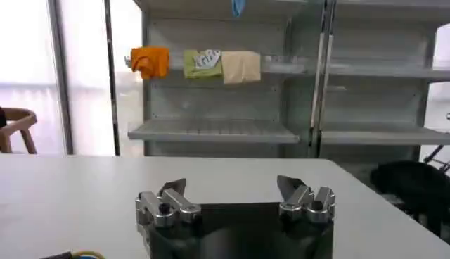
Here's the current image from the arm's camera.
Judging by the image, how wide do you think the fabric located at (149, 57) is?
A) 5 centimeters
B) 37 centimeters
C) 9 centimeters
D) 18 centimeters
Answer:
D
